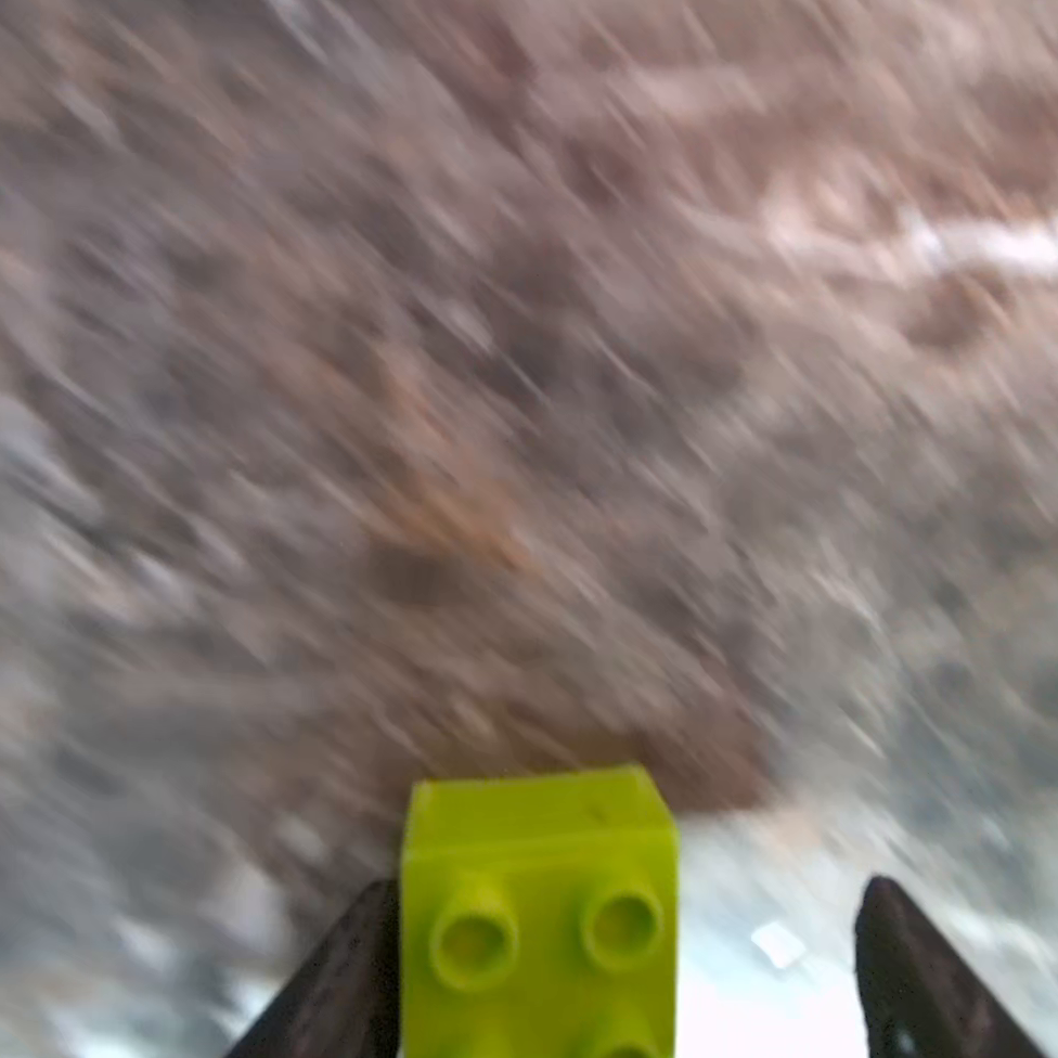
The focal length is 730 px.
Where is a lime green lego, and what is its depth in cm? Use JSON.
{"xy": [534, 861], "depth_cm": 8.0}
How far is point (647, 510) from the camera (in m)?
0.103
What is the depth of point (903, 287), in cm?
11.0
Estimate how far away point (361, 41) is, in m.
0.093
